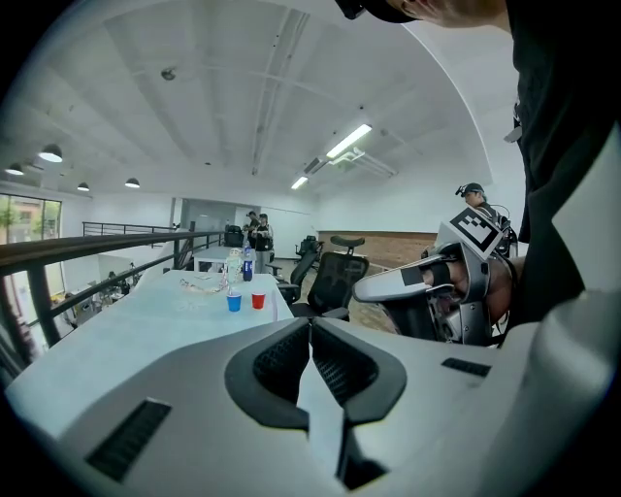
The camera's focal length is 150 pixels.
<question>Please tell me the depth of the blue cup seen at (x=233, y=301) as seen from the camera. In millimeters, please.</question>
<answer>About 561 millimeters</answer>
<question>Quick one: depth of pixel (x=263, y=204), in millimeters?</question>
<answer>About 5578 millimeters</answer>
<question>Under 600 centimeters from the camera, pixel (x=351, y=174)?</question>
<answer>Yes</answer>
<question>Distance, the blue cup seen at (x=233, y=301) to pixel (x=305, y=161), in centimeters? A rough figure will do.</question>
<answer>About 469 centimeters</answer>
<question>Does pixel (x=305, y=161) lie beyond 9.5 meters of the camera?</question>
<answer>No</answer>
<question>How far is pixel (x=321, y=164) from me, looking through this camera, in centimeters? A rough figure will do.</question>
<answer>About 323 centimeters</answer>
